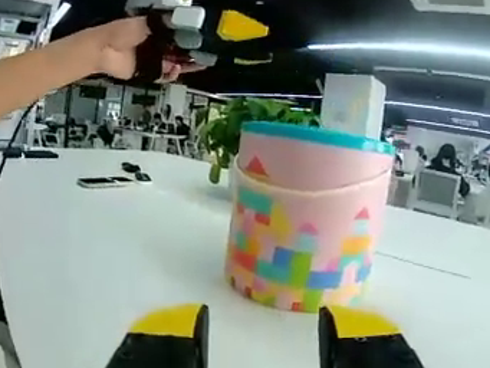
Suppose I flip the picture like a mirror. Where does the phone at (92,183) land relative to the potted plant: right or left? right
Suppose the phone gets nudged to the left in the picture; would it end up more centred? no
